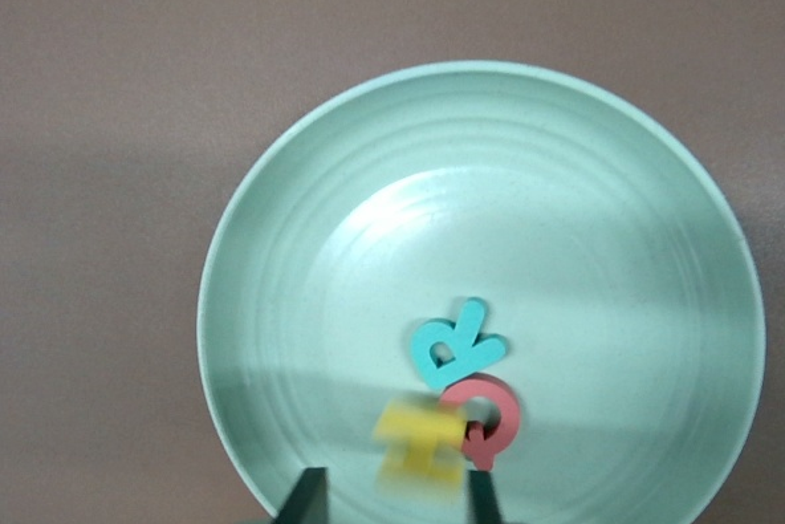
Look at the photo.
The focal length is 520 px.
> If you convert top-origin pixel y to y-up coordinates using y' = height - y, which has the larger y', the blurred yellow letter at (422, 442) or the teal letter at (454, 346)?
The teal letter
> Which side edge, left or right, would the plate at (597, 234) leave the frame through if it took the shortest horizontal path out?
Right
